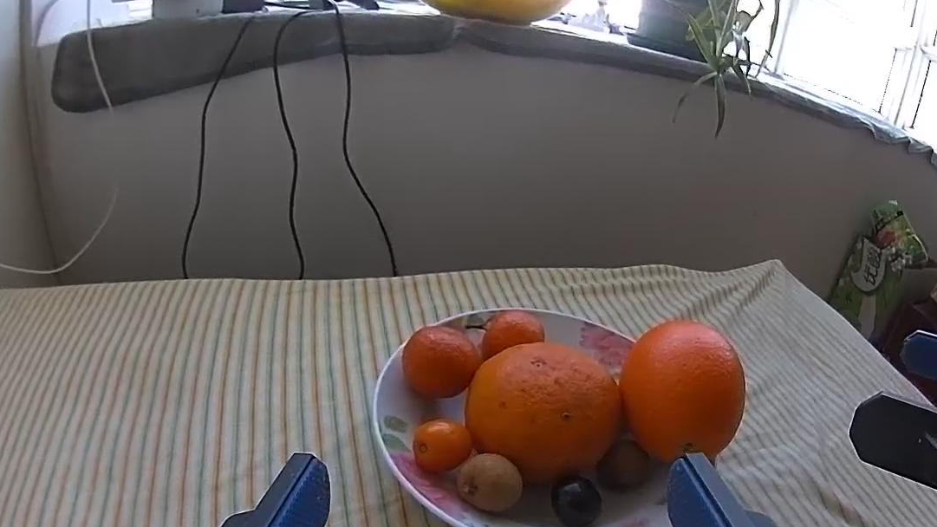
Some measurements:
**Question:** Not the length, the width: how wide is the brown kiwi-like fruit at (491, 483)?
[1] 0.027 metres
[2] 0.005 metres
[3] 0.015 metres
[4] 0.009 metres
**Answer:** 1

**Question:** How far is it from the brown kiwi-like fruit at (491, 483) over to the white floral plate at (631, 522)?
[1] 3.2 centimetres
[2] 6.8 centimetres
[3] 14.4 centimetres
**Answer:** 2

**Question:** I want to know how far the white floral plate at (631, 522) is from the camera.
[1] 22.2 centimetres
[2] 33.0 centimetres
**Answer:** 1

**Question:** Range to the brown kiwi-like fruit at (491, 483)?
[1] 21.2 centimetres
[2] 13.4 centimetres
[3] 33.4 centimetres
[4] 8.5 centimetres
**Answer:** 1

